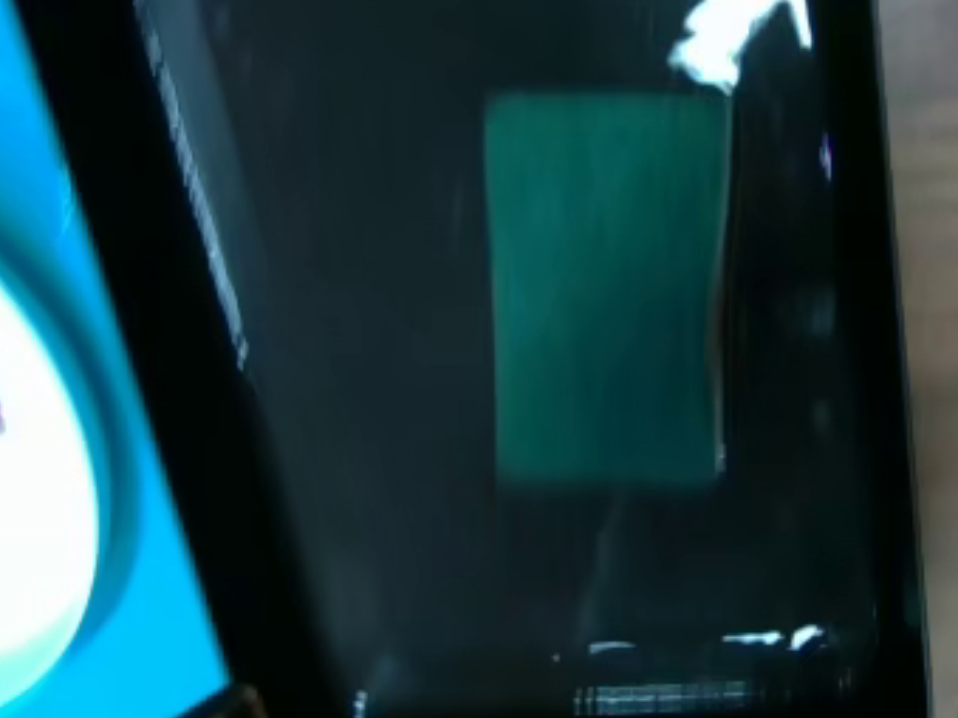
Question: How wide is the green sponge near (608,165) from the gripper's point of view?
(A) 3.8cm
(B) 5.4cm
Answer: (B) 5.4cm

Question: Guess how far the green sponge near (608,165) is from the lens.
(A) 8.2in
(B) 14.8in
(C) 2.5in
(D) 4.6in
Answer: (A) 8.2in

